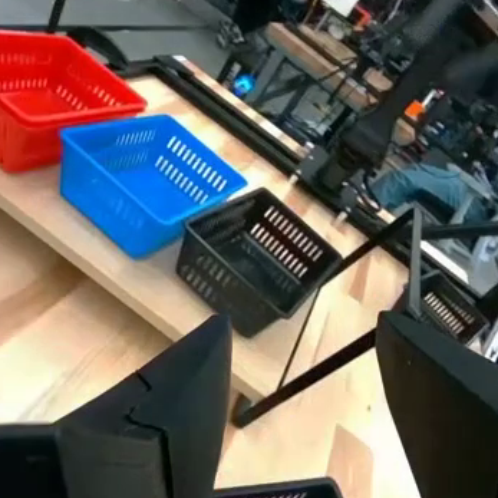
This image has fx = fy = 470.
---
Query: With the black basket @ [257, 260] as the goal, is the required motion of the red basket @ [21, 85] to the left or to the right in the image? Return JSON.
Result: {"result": "right"}
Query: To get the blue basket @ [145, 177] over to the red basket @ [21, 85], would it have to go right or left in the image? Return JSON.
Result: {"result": "left"}
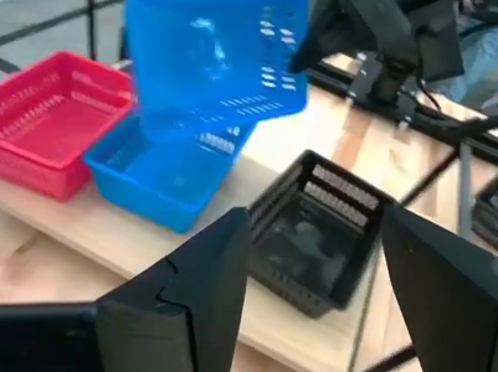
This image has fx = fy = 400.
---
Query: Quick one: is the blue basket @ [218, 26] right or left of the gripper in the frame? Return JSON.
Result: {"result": "left"}
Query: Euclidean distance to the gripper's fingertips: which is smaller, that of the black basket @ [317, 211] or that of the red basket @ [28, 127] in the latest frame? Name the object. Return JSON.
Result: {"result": "black basket"}
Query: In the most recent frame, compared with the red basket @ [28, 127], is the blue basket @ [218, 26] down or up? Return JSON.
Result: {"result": "up"}
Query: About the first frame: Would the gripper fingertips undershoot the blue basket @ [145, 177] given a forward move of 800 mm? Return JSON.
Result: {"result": false}
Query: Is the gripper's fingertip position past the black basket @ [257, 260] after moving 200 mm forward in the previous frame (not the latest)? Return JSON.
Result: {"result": false}
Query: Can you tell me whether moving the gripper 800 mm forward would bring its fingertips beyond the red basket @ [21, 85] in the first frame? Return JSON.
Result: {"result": true}
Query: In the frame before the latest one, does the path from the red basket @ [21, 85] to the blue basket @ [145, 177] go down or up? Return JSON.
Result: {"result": "down"}
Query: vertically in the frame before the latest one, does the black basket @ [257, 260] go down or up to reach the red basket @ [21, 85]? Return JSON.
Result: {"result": "up"}
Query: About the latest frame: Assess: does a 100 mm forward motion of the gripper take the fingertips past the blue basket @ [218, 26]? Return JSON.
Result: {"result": false}
